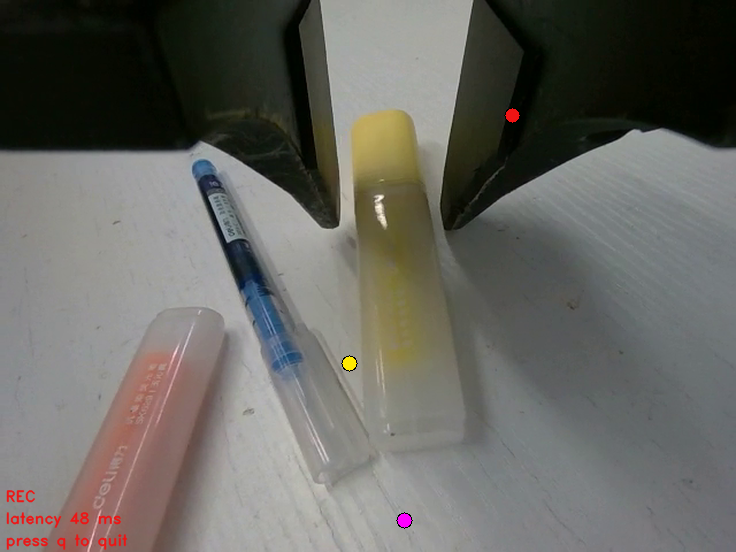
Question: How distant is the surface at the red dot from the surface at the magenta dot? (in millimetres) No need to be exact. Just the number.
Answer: 86

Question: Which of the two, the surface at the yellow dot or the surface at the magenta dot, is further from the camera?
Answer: surface at the yellow dot

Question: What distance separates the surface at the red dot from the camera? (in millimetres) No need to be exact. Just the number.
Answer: 74

